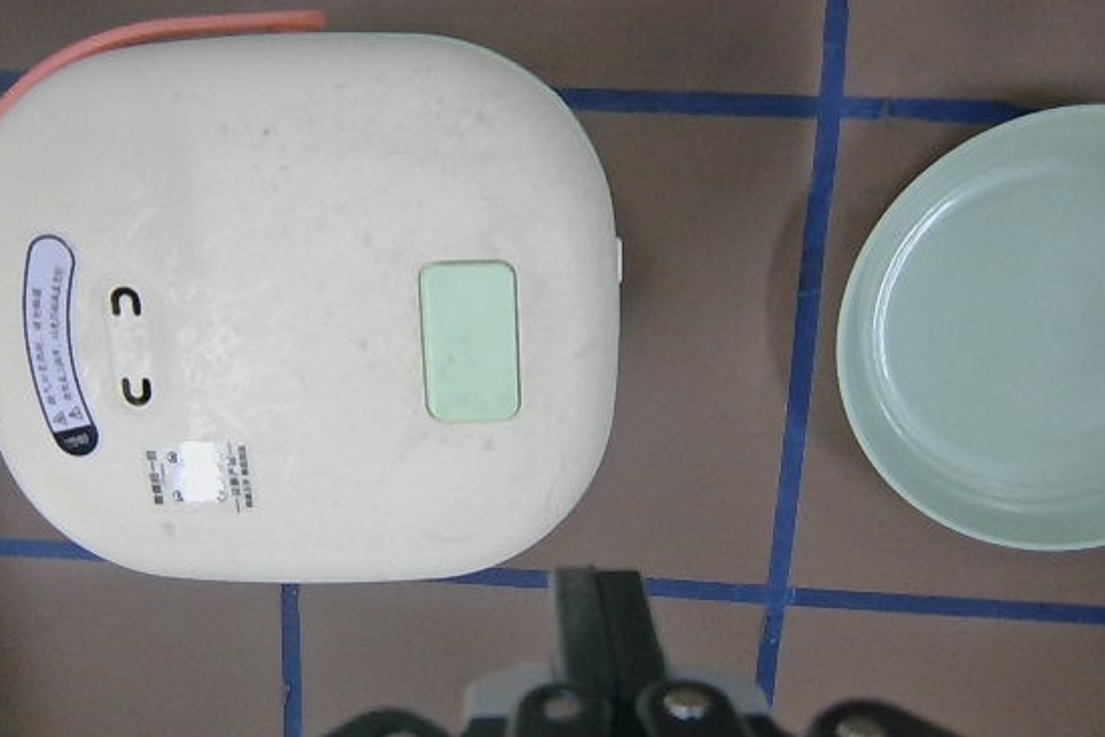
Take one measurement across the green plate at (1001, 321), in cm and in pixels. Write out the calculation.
Real span ≈ 19.1 cm
Edges: (1001, 125), (1001, 542)
Span in the image = 542 - 125 = 417 px
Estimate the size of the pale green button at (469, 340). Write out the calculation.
Real span ≈ 4.4 cm
Edges: (467, 261), (471, 420)
Span in the image = √((471 - 467)² + (420 - 261)²) = 159 px
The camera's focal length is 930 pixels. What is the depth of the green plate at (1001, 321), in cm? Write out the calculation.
Distance from the camera = focal length · real span / span in the image = 930 · 19.1 / 417 = 42.6 cm
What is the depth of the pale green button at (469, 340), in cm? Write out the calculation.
Distance from the camera = focal length · real span / span in the image = 930 · 4.4 / 159 = 25.7 cm
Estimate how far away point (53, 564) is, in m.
0.487
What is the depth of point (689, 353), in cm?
44.2
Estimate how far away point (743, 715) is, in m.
0.119
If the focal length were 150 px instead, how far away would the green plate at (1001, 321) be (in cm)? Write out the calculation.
Distance from the camera = focal length · real span / span in the image = 150 · 19.1 / 417 = 6.9 cm
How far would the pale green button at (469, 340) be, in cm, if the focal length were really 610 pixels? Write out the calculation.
Distance from the camera = focal length · real span / span in the image = 610 · 4.4 / 159 = 16.9 cm
